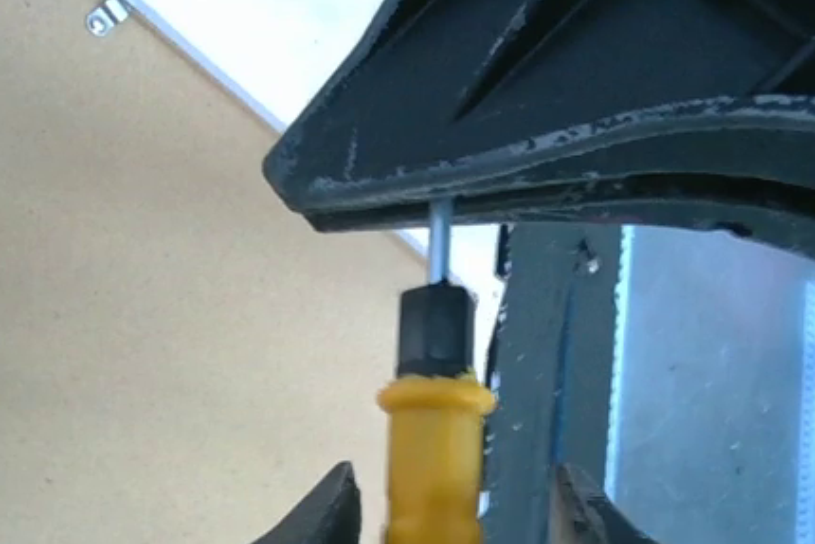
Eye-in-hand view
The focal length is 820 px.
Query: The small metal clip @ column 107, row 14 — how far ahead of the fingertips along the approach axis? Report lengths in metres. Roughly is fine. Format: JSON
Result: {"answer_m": 0.20}
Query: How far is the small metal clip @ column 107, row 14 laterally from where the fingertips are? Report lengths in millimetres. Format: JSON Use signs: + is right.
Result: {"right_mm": -124}
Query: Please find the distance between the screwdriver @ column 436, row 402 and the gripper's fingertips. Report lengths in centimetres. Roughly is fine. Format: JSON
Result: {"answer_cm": 3}
